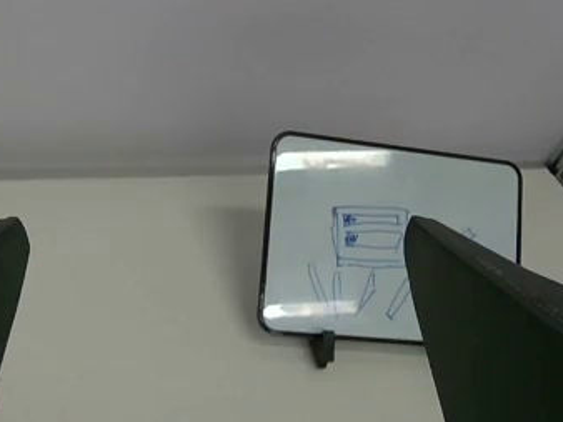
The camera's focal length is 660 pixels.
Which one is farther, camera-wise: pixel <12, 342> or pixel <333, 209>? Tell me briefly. Pixel <333, 209>.
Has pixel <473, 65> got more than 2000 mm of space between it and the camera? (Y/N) N
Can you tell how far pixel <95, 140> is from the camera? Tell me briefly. Roughly 768 mm.
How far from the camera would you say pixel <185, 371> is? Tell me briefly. Somewhere near 638 mm.
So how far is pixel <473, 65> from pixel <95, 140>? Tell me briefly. 510 mm
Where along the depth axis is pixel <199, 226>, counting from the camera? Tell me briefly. Somewhere near 772 mm.
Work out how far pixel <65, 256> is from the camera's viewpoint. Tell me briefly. Close to 687 mm.
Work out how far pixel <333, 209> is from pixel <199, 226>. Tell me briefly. They're about 171 mm apart.
